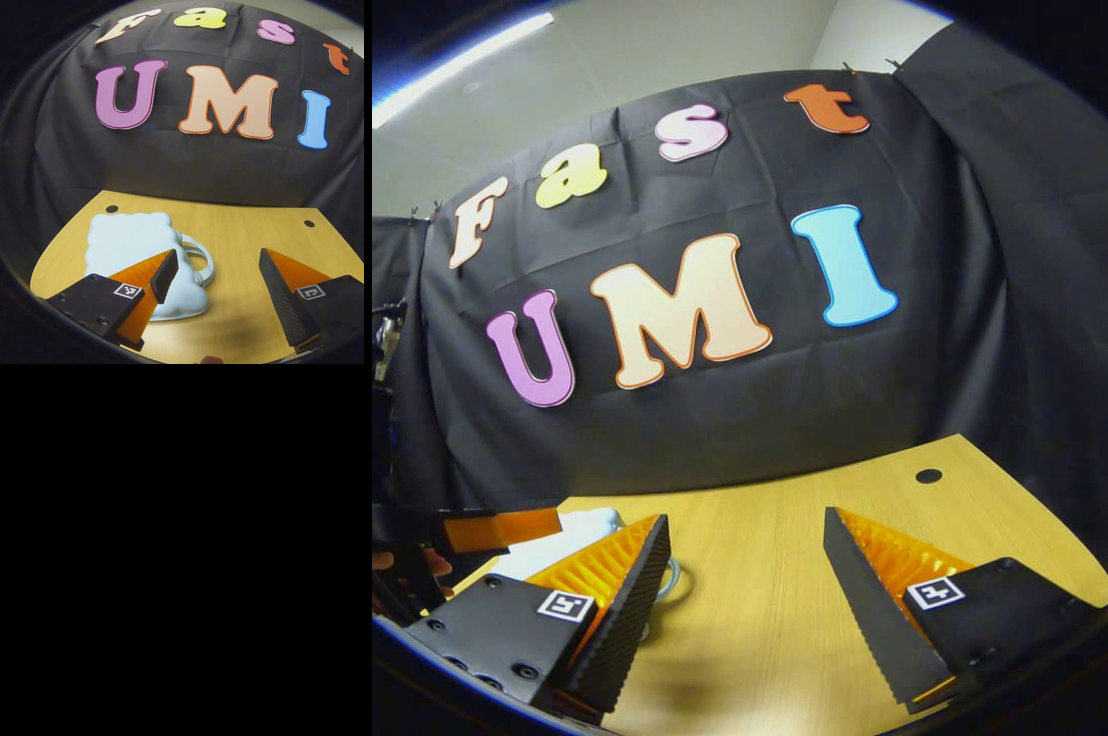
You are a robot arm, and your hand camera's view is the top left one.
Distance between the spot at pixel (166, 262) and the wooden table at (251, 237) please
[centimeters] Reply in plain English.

The Euclidean distance from the spot at pixel (166, 262) to the wooden table at (251, 237) measures 51.3 cm.

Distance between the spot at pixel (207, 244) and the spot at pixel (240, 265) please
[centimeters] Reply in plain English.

The Euclidean distance from the spot at pixel (207, 244) to the spot at pixel (240, 265) measures 13.8 cm.

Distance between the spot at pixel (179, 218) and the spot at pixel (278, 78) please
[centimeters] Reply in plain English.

The Euclidean distance from the spot at pixel (179, 218) to the spot at pixel (278, 78) measures 74.3 cm.

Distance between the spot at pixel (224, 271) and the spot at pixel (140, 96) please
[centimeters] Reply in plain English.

The Euclidean distance from the spot at pixel (224, 271) to the spot at pixel (140, 96) measures 69.5 cm.

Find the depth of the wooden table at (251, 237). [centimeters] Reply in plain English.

The wooden table at (251, 237) is at a depth of 52.2 cm.

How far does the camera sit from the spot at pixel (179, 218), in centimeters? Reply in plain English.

The spot at pixel (179, 218) sits 62.7 cm from the camera.

